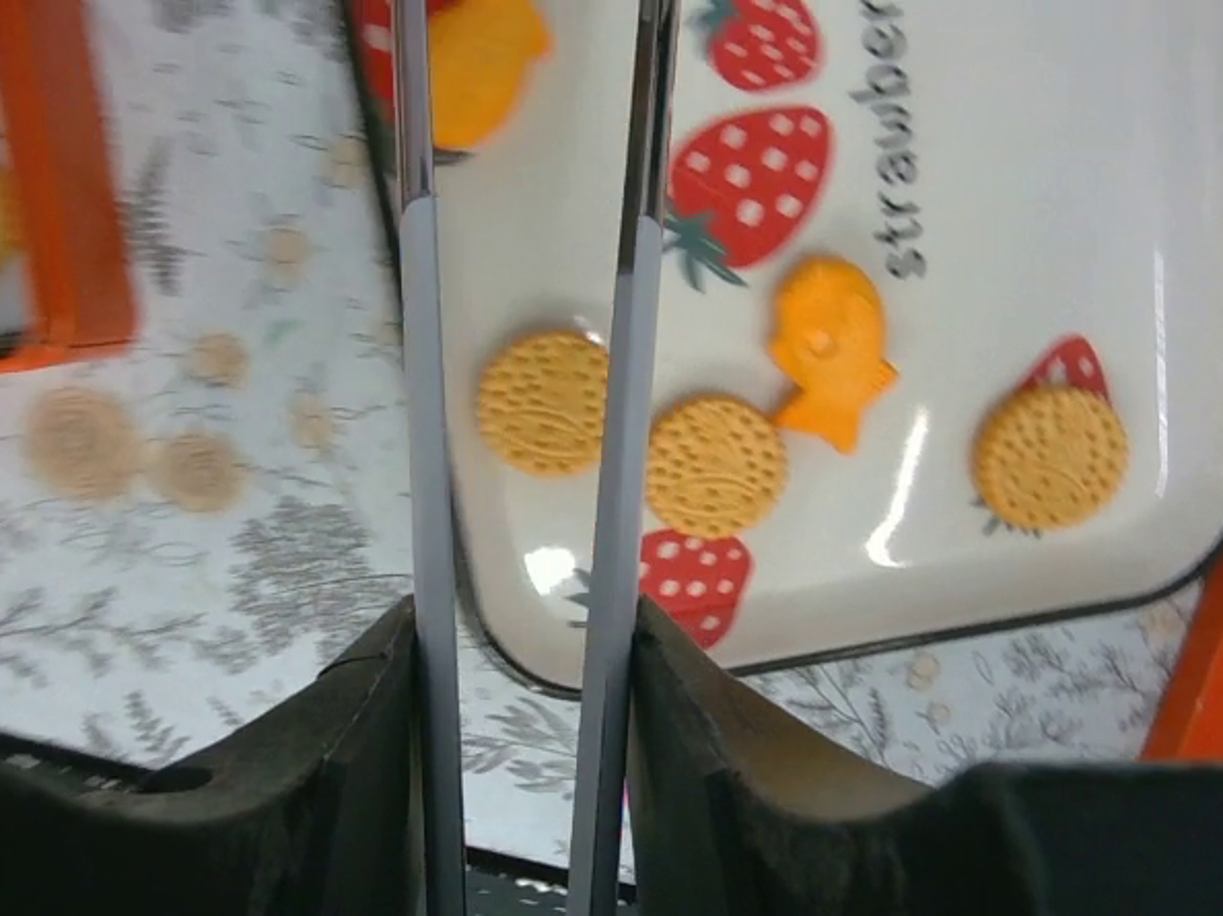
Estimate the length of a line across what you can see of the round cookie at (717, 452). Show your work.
True size ≈ 4.7 cm
Edge pixels: (717, 396), (717, 538)
Size in pixels = 538 − 396 = 142 px
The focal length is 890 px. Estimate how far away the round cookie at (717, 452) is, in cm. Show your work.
Depth = focal length × true size / size in pixels = 890 × 4.7 / 142 = 29.5 cm
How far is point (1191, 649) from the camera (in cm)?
31.7
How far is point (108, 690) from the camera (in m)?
0.32
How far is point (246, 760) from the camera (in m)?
0.08
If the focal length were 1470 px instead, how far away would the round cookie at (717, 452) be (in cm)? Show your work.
Depth = focal length × true size / size in pixels = 1470 × 4.7 / 142 = 48.7 cm
